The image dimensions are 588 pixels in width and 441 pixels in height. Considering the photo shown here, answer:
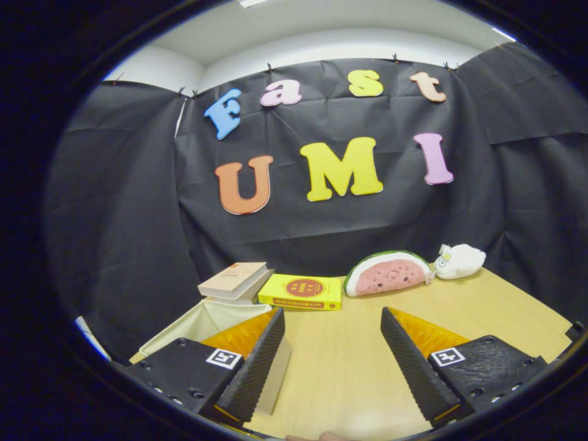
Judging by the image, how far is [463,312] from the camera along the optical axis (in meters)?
0.321

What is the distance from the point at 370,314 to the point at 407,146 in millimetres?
849

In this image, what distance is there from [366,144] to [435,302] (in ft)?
2.693

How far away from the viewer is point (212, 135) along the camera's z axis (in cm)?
105.7

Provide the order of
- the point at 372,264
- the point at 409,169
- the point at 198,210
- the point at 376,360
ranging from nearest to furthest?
1. the point at 376,360
2. the point at 372,264
3. the point at 409,169
4. the point at 198,210

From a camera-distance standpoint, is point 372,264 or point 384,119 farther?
point 384,119

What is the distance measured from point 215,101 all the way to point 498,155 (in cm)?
180.5

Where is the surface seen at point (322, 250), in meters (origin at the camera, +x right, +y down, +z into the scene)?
(0.133, 0.163, 0.930)

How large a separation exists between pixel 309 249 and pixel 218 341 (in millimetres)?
871

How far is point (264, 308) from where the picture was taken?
34.8 cm

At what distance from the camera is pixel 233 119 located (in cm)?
101.3

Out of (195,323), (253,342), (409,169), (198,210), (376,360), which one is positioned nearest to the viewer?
(253,342)

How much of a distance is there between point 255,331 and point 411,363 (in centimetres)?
9.3

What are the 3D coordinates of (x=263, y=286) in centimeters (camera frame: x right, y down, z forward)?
(-11.3, 25.4, 63.9)

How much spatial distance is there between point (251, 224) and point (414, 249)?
0.838 m

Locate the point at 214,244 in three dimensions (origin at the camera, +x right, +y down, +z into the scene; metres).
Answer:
(-0.464, 0.153, 1.066)

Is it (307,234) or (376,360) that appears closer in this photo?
(376,360)

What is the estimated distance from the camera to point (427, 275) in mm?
523

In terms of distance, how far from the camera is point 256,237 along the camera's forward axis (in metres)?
1.013

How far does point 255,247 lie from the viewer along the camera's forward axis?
1.017 m

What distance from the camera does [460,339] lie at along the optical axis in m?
0.057

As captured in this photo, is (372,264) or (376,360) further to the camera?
(372,264)

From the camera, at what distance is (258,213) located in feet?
3.284
